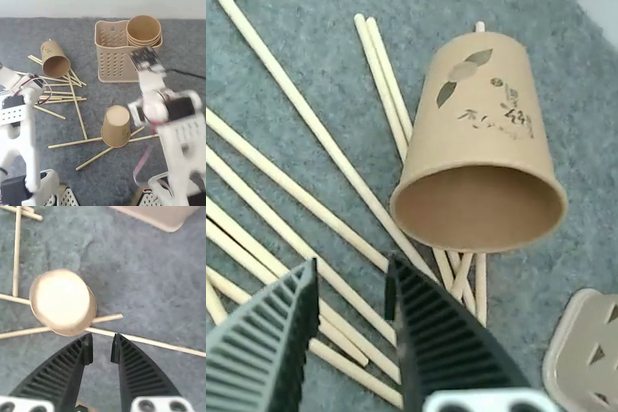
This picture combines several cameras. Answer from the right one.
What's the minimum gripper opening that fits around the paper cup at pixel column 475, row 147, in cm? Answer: 6
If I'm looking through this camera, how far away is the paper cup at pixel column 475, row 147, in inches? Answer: 6
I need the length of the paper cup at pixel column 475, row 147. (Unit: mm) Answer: 102
